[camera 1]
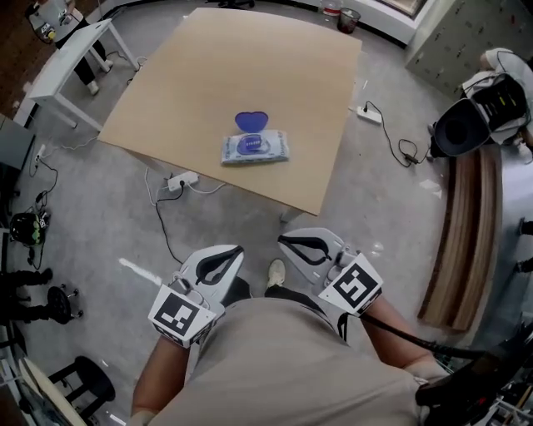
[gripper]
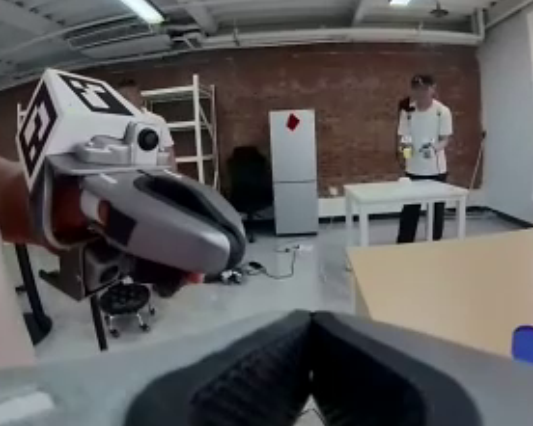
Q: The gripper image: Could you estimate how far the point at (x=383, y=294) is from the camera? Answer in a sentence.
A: The point at (x=383, y=294) has a depth from the camera of 0.72 meters.
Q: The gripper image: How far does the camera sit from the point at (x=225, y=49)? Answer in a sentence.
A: By my estimate, the point at (x=225, y=49) is 3.79 meters from the camera.
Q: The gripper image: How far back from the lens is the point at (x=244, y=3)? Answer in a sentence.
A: The photo places the point at (x=244, y=3) at a depth of 3.10 meters.
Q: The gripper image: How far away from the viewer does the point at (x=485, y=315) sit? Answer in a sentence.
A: The point at (x=485, y=315) is at a depth of 0.54 meters.
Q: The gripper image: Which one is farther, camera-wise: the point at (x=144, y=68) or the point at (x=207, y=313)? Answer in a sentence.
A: Measured from the camera, the farther of the point at (x=144, y=68) and the point at (x=207, y=313) is the point at (x=144, y=68).
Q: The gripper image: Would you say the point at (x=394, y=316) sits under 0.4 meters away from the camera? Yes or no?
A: no
